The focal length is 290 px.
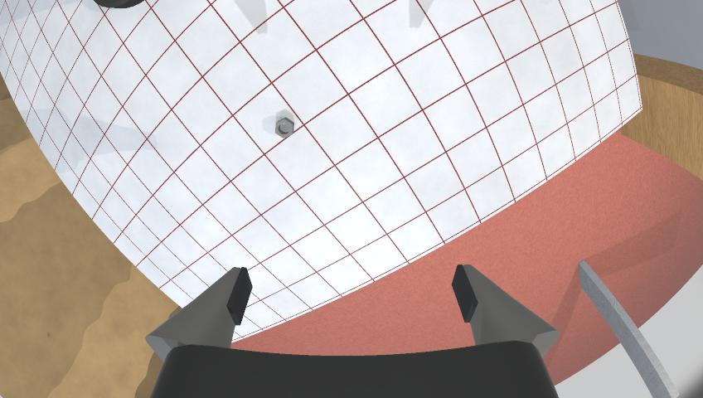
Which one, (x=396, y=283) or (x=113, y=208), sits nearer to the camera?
(x=113, y=208)

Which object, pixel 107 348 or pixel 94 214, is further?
pixel 107 348

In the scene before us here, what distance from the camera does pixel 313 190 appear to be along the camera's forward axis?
23.5 centimetres

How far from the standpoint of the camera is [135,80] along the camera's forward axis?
0.182 meters

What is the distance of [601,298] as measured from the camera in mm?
1307

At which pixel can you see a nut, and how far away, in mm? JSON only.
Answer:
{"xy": [280, 131], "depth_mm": 207}

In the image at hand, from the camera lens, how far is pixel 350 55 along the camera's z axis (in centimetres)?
18.6

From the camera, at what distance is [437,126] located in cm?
21.2

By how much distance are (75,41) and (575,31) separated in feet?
1.482

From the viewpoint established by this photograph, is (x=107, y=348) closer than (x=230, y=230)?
No

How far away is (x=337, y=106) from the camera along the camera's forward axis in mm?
203

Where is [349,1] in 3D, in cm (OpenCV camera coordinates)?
(-0.1, -13.5, 16.7)

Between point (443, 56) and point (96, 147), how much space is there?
0.323 metres

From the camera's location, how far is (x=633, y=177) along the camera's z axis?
48.89 inches

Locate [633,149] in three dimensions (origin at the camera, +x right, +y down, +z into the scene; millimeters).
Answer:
(1712, -299, 1152)

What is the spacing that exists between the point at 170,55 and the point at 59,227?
48.1cm

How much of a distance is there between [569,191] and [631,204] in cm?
74.2

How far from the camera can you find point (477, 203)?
9.64 inches
